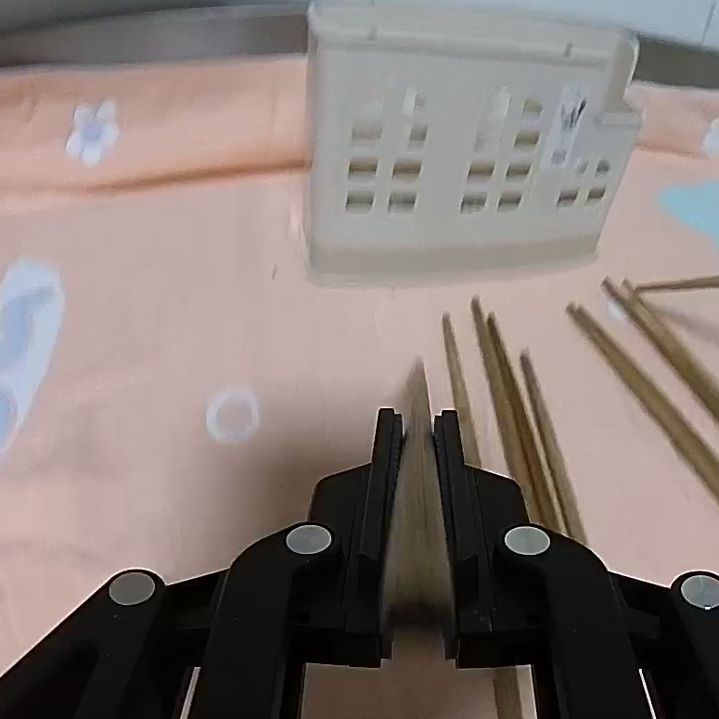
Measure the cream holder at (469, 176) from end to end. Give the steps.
True span ≈ 16.1 cm
Endpoints: (469, 279), (474, 8)
Span in the image = sqrt((474 - 469)^2 + (279 - 8)^2) = 271 px
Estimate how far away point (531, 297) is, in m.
0.336
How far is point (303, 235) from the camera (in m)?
0.349
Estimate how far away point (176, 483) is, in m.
0.213
